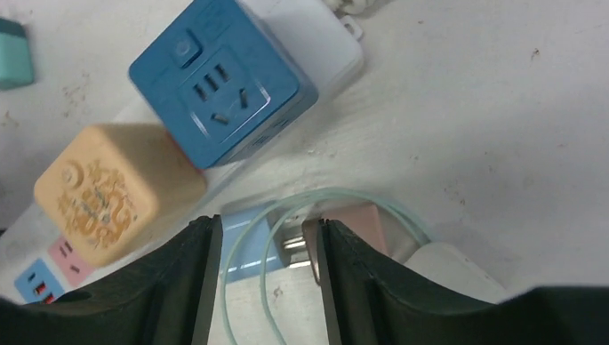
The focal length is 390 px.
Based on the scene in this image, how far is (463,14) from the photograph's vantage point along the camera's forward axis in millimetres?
224

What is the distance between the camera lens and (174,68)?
163mm

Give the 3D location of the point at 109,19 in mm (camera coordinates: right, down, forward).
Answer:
(-138, -109, 263)

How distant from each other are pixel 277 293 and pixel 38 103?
0.757ft

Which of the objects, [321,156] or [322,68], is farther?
[321,156]

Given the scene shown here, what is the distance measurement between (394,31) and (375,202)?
102 millimetres

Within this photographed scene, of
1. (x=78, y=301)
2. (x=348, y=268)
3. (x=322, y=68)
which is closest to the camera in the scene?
(x=78, y=301)

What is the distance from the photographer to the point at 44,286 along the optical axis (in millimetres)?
258

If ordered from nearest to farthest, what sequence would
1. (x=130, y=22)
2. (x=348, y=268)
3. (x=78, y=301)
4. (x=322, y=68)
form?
(x=78, y=301), (x=348, y=268), (x=322, y=68), (x=130, y=22)

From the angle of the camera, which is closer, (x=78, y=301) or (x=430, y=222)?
(x=78, y=301)

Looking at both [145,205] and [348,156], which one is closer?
[145,205]

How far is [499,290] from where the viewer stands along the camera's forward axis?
0.727ft

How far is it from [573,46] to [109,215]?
0.26m

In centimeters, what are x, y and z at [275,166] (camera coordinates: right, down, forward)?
(-2.0, -0.4, 25.2)

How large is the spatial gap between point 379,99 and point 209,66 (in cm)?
11.4

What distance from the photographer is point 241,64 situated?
6.23 inches

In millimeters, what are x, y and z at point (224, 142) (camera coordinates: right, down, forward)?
(-34, -13, 163)

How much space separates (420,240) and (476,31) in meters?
0.12

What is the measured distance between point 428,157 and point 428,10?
0.279ft

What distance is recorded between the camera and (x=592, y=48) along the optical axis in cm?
21.5

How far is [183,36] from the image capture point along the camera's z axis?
0.520 ft

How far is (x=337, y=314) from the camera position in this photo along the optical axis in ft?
0.37

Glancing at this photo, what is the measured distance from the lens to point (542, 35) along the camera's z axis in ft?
0.72
